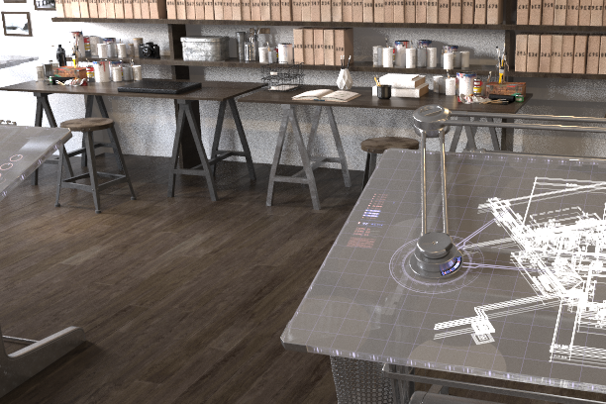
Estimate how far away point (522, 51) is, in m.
5.301
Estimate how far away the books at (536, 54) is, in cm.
531.0
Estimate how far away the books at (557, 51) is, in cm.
527.3
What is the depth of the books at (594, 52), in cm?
521.0
